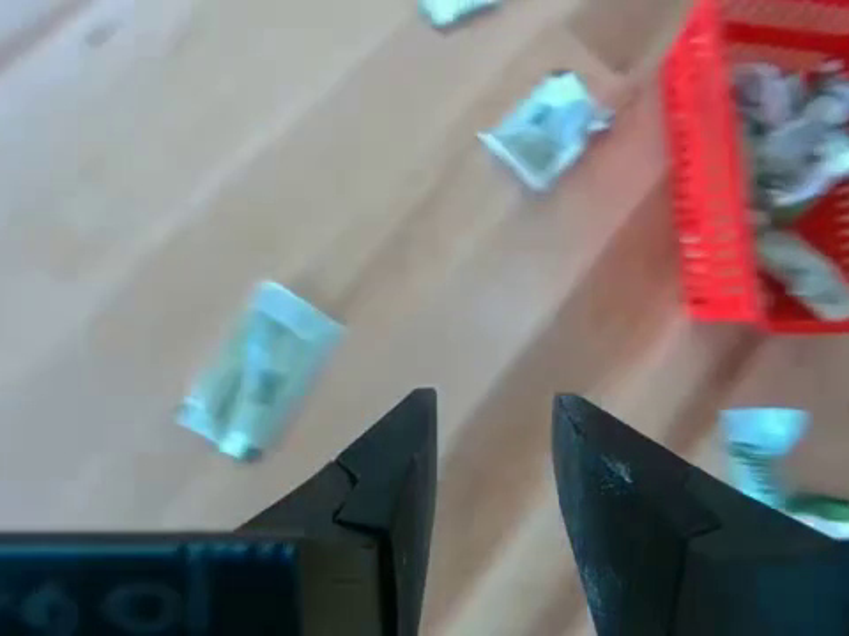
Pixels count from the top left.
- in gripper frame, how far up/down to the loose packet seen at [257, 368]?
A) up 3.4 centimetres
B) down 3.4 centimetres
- B
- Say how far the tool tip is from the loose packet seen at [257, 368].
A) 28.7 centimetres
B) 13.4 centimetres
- B
